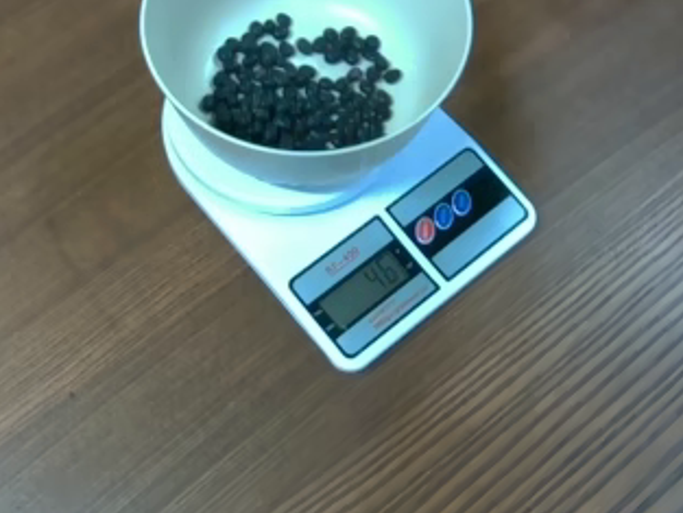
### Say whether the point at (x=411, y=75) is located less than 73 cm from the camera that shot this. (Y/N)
Y

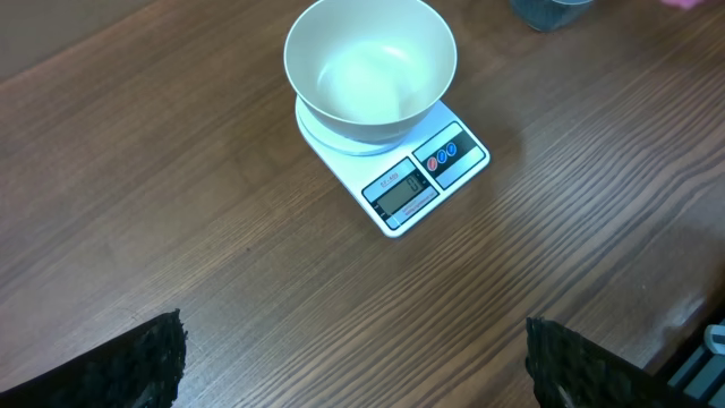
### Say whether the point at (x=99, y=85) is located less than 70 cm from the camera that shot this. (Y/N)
Y

